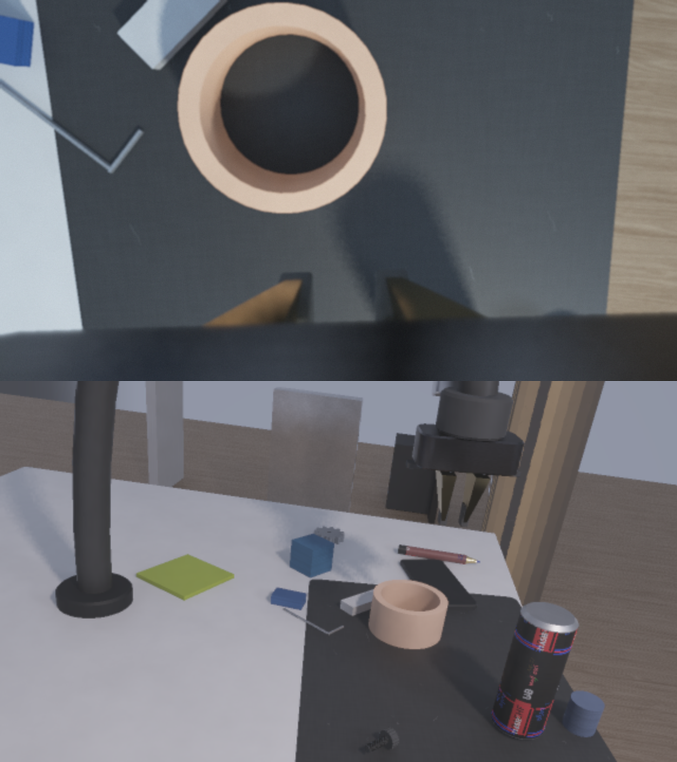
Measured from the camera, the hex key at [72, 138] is 28.6 centimeters away.
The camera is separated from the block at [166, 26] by 26.6 centimeters.
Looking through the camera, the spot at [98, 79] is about 28.2 centimeters away.
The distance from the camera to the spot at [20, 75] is 28.1 centimeters.
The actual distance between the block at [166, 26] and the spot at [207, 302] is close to 15.5 centimeters.
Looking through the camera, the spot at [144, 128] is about 28.9 centimeters away.
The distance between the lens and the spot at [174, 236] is 30.2 centimeters.
